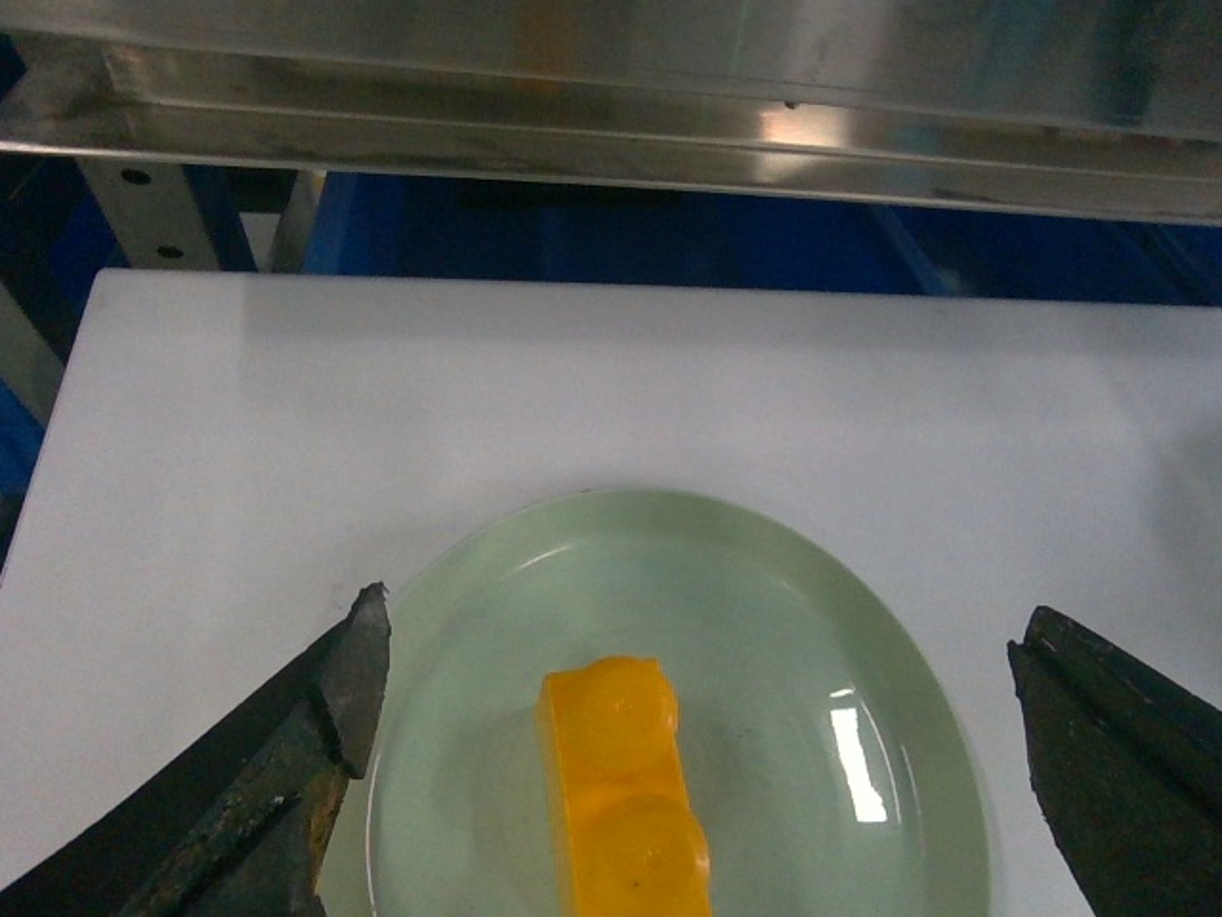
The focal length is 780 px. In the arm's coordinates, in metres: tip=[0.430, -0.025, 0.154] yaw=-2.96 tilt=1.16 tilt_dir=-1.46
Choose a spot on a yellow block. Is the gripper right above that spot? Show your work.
Yellow block: pixel (629, 797)
Going straight down, the gripper lands at: (612, 801)
Offset right in the image ≈ 0.003 m
Offset up in the image ≈ 0.000 m
Image right, in the arm's axes = (cos(yaw), sin(yaw)) = (cos(-2.96), sin(-2.96)) = (-0.984, -0.181)
Image up, in the arm's axes = (-sin(yaw), cos(yaw)) = (0.181, -0.984)
Move = offset right × image right + offset up × image up = 0.003 × (-0.984, -0.181) + 0.000 × (0.181, -0.984) = (-0.003, -0.001) m
Goal = tip + move = (0.430, -0.025) + (-0.003, -0.001) = (0.427, -0.026) m
Distance to move = √((-0.003)² + (-0.001)²) = 0.003 m
Lined up (within 0.02 m)? 0.003 < 0.02, so yes
